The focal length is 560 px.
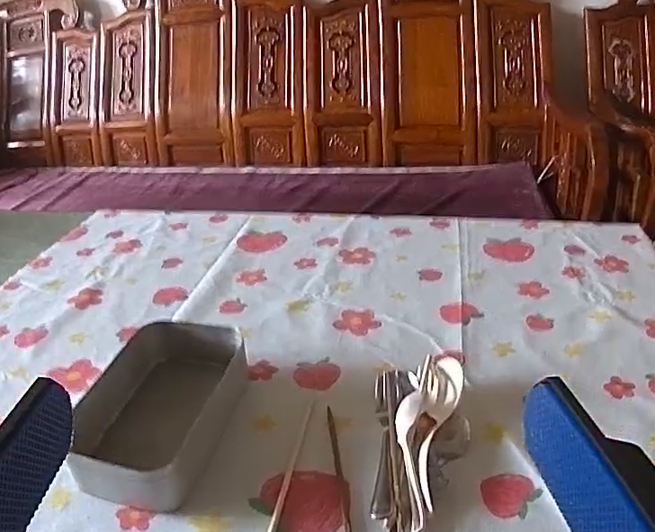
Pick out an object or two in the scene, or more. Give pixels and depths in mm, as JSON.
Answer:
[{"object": "empty rectangular metal tin", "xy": [159, 417], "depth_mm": 524}]

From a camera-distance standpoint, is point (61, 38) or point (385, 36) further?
point (61, 38)

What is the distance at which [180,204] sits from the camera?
1.35 m

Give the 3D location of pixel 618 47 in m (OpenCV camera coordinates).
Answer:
(0.821, -0.592, 1.305)

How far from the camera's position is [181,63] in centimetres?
159.5

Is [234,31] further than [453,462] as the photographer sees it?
Yes

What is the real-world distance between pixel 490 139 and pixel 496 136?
0.060ft

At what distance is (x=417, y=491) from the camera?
415 mm

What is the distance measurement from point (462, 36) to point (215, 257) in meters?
0.99

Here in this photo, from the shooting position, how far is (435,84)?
1.45 m

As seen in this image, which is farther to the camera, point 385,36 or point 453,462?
point 385,36

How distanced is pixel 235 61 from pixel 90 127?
1.879 feet

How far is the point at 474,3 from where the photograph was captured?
135.9cm

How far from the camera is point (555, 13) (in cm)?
136.7

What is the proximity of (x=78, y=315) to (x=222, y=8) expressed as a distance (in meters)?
1.18

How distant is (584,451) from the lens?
0.09m

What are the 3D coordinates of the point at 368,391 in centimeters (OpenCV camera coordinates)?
(4.2, 12.7, 55.3)

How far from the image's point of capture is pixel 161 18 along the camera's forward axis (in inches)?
61.68
